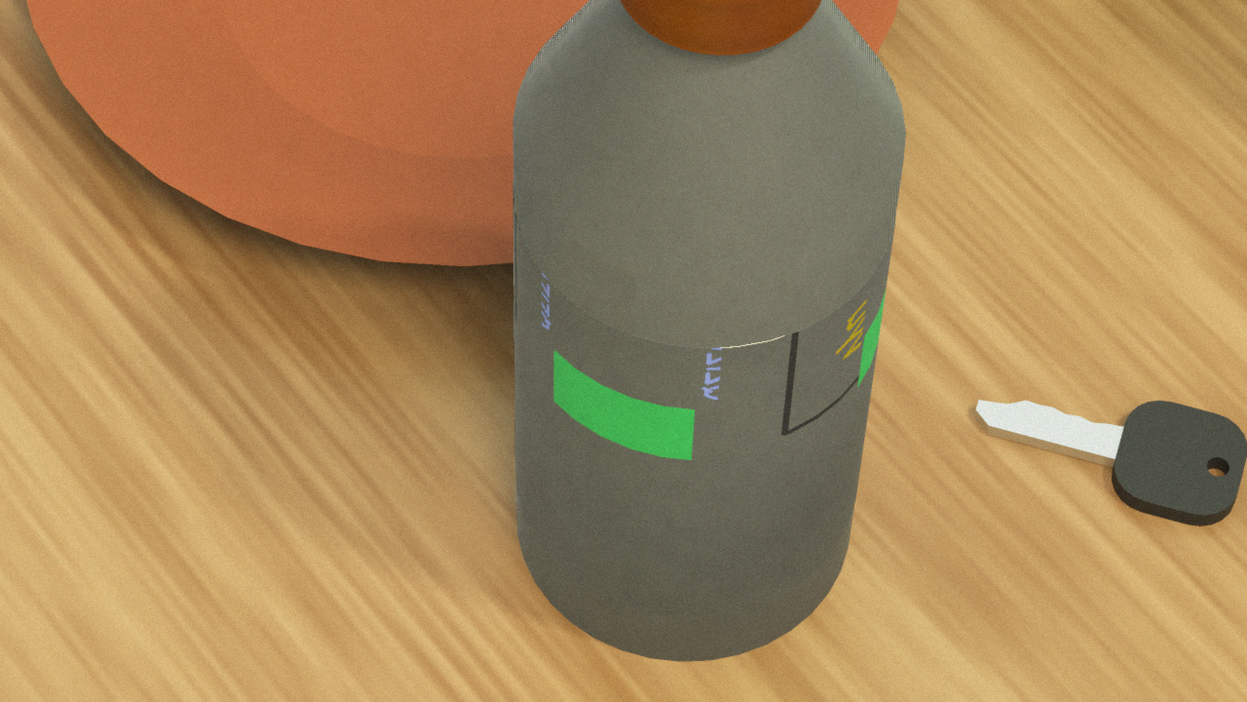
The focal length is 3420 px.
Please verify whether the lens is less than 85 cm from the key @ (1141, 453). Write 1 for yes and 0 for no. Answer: 1
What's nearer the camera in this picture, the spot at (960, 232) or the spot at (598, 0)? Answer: spot at (598, 0)
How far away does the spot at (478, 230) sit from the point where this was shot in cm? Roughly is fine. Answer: 61
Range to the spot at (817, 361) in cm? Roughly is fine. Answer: 52
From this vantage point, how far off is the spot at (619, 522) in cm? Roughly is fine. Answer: 55
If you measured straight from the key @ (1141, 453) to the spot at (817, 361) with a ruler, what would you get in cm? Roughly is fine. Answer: 11
